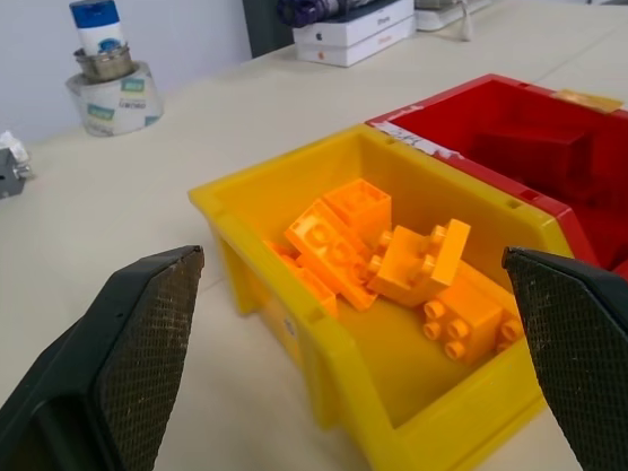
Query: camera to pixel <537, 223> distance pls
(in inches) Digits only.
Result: 7.4
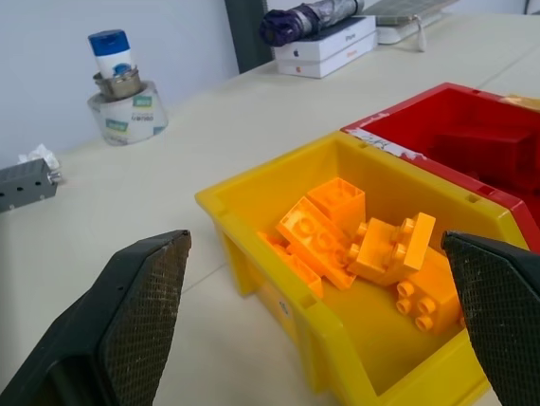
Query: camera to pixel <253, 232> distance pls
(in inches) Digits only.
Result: 7.9
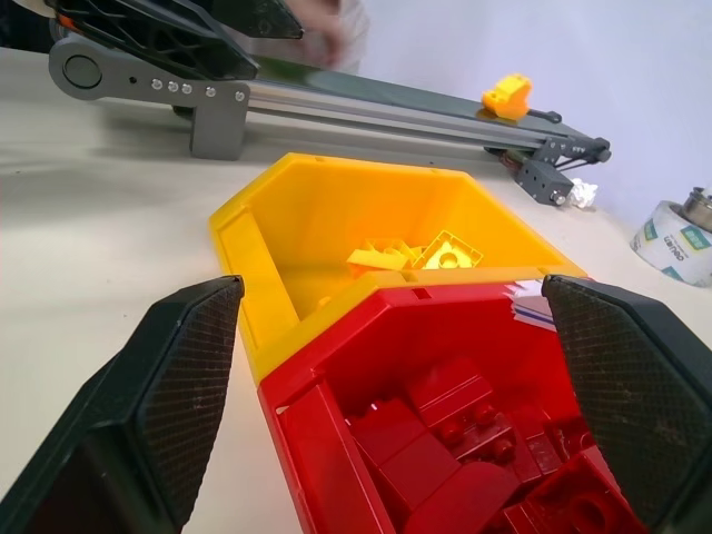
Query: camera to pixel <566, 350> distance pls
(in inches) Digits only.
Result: 3.7
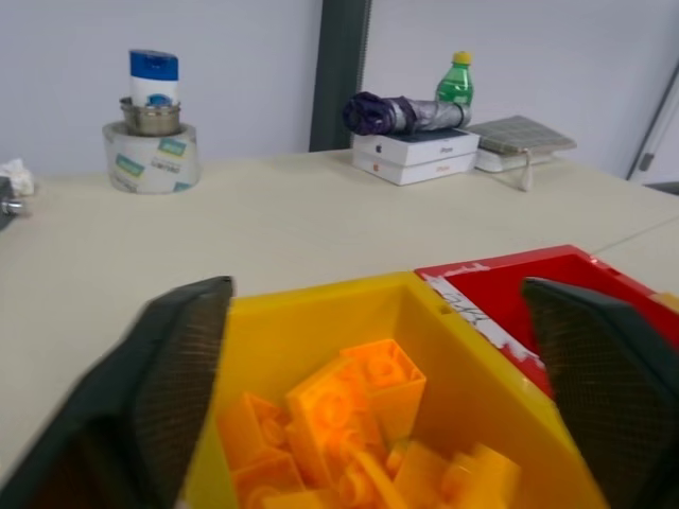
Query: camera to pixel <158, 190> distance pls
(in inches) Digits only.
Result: 17.3
